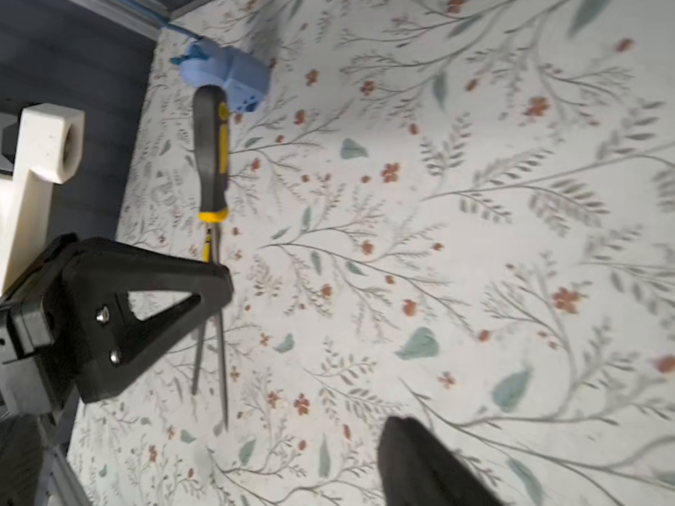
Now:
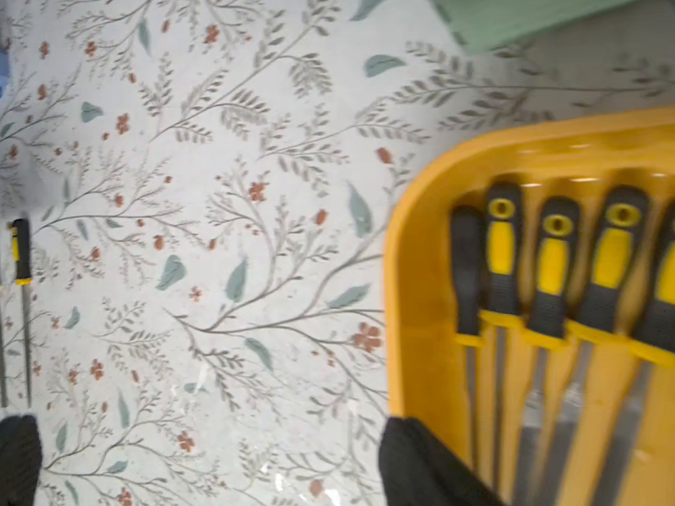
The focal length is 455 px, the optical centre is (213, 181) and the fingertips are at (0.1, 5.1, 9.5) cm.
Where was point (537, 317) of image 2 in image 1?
out of view
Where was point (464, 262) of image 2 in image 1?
out of view
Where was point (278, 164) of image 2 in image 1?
[609, 280]
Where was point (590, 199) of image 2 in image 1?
out of view
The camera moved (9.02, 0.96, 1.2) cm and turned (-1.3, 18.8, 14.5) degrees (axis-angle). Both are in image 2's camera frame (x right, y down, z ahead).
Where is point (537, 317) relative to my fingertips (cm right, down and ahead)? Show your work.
In image 1: out of view, so can't triangulate
Depth ≈ 20.3 cm
Right of the camera ≈ 14.5 cm
Down from the camera ≈ 5.7 cm
Offset = (right, down, depth) - fingertips = (14.5, 5.7, 20.3) - (0.1, 5.1, 9.5) = (14.4, 0.6, 10.8) cm
If I closed now, would that point be between the fingertips? no
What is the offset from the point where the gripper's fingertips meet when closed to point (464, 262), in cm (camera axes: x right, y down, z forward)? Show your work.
In image 1: out of view, so can't triangulate
Depth ≈ 21.7 cm
Right of the camera ≈ 12.0 cm
Down from the camera ≈ 3.6 cm
Offset = (right, down, depth) - fingertips = (12.0, 3.6, 21.7) - (0.1, 5.1, 9.5) = (11.9, -1.5, 12.2) cm
If I closed now, would that point be between the fingertips? no
